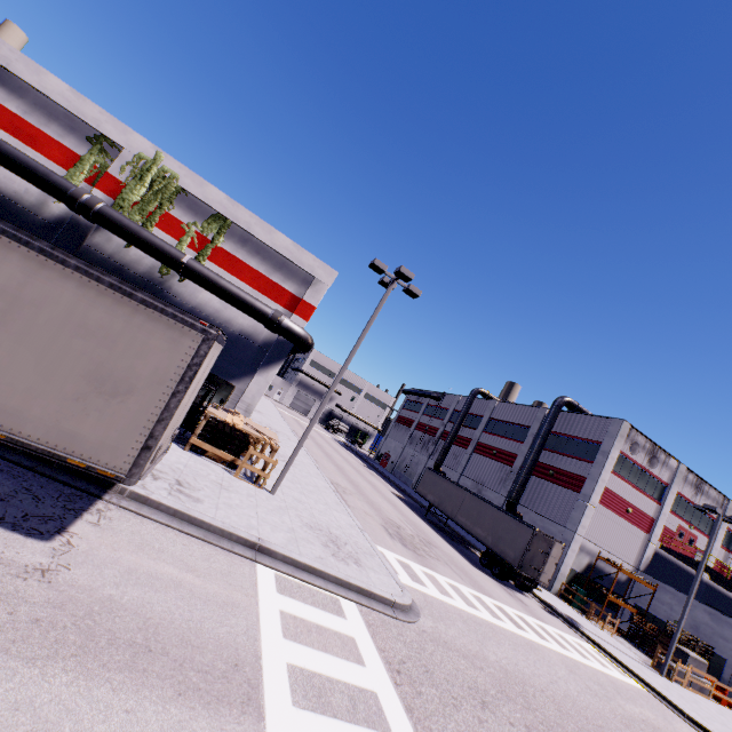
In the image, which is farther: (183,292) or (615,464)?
(615,464)

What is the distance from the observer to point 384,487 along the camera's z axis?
3747cm

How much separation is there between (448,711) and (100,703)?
6443 mm

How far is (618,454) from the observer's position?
2992cm

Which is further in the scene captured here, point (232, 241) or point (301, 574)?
point (232, 241)

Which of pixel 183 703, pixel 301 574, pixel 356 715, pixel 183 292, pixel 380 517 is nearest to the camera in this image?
pixel 183 703

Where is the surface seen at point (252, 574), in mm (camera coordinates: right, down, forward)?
(-2543, 4665, 8180)

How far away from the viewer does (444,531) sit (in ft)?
101

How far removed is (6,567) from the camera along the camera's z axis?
500cm

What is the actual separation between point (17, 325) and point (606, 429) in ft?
121

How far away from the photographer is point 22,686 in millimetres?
3773

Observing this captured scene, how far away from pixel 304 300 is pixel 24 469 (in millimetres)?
15051

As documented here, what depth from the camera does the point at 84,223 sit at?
17.5m

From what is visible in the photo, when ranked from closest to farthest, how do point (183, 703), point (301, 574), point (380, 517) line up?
point (183, 703), point (301, 574), point (380, 517)

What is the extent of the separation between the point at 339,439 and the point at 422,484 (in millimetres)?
38844

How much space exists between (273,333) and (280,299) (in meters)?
2.32

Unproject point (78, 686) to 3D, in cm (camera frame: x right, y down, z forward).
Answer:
(-319, 356, 406)

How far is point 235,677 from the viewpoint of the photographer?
5301 mm

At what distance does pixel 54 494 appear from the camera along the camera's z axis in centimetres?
709

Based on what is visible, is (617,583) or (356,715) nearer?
(356,715)

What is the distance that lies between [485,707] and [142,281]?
826 inches

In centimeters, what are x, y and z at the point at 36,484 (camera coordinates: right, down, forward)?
(-639, 229, 709)

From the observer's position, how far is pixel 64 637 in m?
4.51
